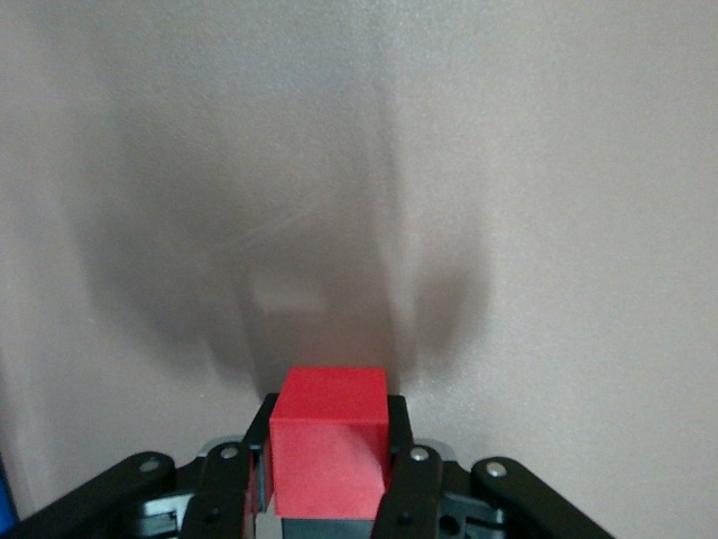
camera range to the red cube at (329, 444)	131 mm
depth at the point at (536, 403)	166 mm
the red cube at (329, 444) ↔ the point at (244, 513) distance	45 mm
point-to-point distance the point at (681, 409)–the point at (230, 393)	174 mm
the point at (244, 513) distance from lens	88 mm
